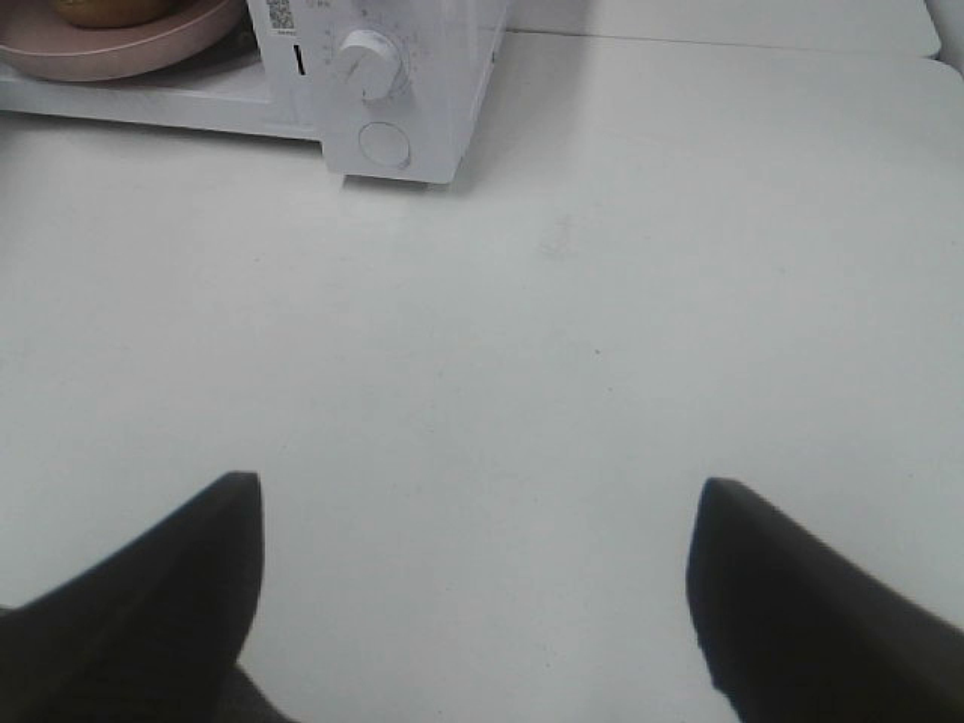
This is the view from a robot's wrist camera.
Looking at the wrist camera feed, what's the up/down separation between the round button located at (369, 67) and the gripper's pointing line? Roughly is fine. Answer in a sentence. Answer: You need 6 centimetres up.
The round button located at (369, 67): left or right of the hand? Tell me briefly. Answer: Left for the round button located at (369, 67).
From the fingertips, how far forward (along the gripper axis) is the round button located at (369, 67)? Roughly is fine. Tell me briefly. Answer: Looks like 37 centimetres.
